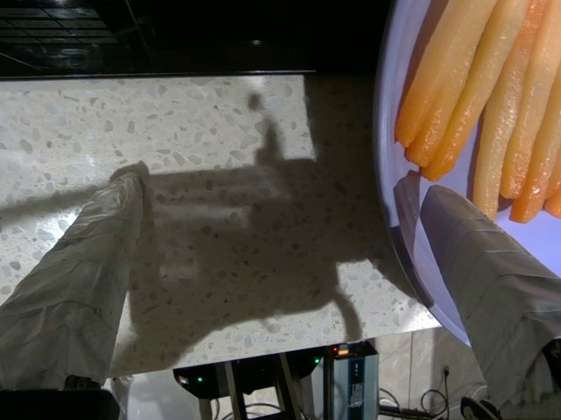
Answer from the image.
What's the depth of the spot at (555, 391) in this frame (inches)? 2.8 inches or so.
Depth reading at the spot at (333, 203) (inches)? Somewhere near 5.7 inches.
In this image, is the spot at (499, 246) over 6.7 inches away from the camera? No
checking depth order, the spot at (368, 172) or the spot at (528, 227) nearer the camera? It looks like the spot at (368, 172) is nearer.
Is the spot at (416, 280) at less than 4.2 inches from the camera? No
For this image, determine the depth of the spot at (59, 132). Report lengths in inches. Maybe 4.5 inches.
